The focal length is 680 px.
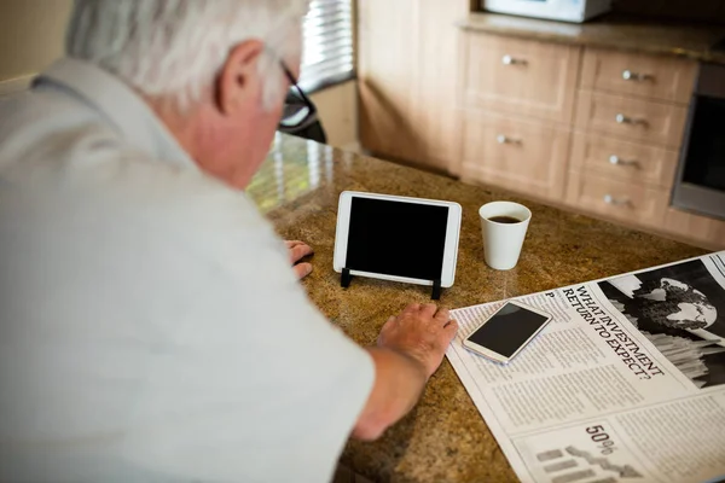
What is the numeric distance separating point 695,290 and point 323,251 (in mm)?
660

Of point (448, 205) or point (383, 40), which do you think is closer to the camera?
point (448, 205)

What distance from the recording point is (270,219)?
1.43 meters

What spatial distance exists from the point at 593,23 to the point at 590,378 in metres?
2.40

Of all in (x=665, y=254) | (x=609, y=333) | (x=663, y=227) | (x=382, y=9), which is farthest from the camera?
(x=382, y=9)

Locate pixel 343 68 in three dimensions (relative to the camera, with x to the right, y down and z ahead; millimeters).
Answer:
(-102, -949, 3697)

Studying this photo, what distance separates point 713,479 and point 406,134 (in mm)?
2991

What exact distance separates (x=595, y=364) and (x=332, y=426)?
447 mm

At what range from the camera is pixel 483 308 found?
3.65 ft

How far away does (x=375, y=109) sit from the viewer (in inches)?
147

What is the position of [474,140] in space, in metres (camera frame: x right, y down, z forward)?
(0.55, -0.50, 3.33)

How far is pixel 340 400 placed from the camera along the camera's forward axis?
729 millimetres

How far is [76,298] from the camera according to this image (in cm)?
64

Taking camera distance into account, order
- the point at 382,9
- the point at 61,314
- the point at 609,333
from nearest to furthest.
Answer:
the point at 61,314
the point at 609,333
the point at 382,9

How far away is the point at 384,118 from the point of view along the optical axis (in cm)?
371

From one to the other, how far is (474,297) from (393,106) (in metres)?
2.64

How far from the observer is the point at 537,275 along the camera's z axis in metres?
1.20

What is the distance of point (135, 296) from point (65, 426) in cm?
16

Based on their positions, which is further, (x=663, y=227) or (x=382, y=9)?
(x=382, y=9)

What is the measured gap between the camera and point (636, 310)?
1.10m

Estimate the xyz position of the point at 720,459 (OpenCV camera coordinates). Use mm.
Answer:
(436, 266, 823)

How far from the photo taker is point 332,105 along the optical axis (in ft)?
12.0

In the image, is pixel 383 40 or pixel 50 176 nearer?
pixel 50 176
